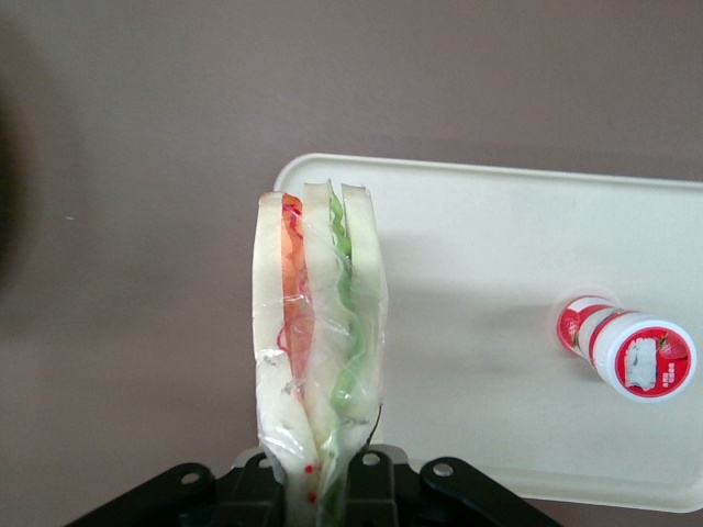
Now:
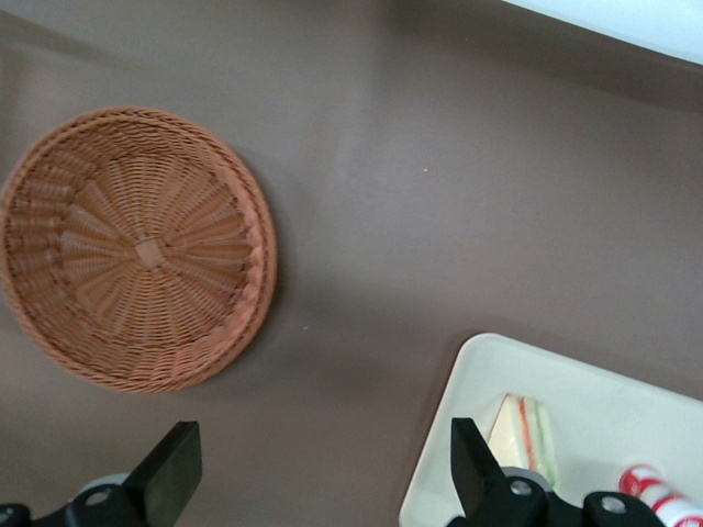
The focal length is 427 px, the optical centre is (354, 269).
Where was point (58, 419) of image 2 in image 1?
out of view
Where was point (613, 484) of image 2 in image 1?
[549, 333]
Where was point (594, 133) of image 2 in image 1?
out of view
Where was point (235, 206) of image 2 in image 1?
out of view
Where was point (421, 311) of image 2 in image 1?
[212, 152]
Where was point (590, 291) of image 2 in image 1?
[443, 57]
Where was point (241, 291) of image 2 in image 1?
out of view
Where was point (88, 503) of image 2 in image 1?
on the gripper
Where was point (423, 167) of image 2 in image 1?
out of view
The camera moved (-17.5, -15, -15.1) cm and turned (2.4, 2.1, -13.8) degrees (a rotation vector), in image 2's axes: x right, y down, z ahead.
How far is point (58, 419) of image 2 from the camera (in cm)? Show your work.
Same point in image 1: out of view, so can't triangulate
Depth ≈ 51.1 cm
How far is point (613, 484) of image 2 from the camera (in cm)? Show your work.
Same point in image 1: (549, 333)
Lens distortion: small
Without the rotation = (549, 333) rotated by (-2.4, -2.1, 13.8) degrees = (509, 393)
Shift in x = 509 − 613 = -104 px
Pixels from centre = 509 − 354 = 155 px
Depth = (focal length × move right − pixels from centre × move ahead) / shift = (427 × (-17.5) − 155 × (-15.1)) / (-104) = (-7472.5 − (-2340.5)) / (-104) = -5132 / (-104) = 49.3 cm
